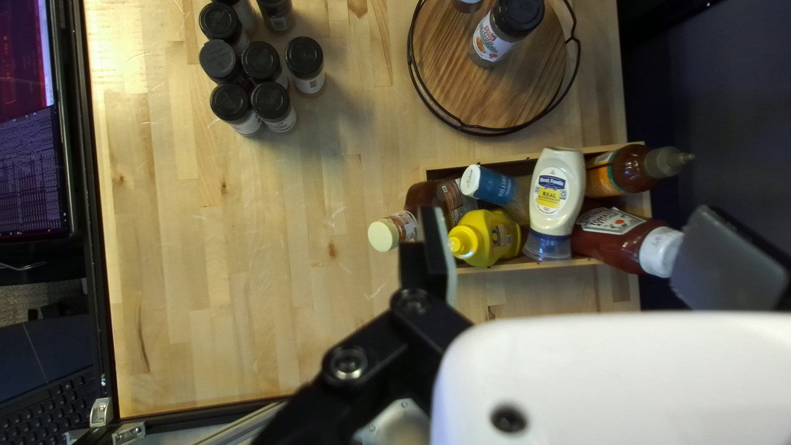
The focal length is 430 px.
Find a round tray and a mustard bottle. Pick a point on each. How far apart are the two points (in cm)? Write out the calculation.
Round tray: pixel (487, 101), depth ~ 61.6 cm
Mustard bottle: pixel (484, 240), depth ~ 52.2 cm
Difference in the image plane ~ 19.5 cm
Depth difference = 61.6 - 52.2 = 9.4 cm
Straight-line distance = sqrt(difference in the image plane**2 + depth difference**2) = sqrt(19.5**2 + 9.4**2) = 21.6 cm
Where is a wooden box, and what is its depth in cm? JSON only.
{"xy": [515, 166], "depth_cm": 57.1}
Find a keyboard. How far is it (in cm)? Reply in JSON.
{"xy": [50, 411], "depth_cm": 74.6}
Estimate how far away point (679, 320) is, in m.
0.091
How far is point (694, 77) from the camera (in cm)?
73.2
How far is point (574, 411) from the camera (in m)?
0.070
